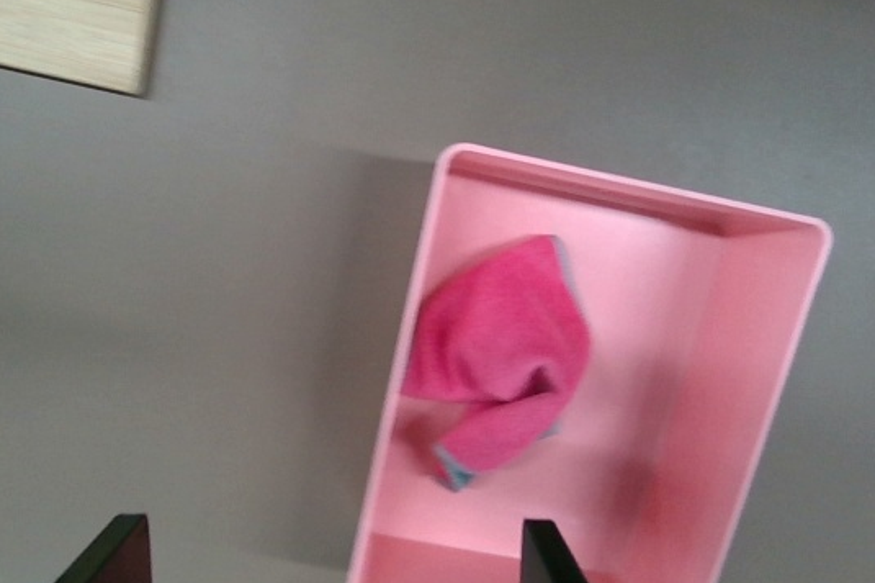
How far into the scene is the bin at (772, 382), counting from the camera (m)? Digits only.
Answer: 0.404
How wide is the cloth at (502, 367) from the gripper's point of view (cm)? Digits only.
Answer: 14.5
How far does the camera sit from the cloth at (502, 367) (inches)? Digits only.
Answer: 17.4
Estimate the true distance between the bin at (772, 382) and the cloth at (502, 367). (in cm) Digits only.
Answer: 17.1
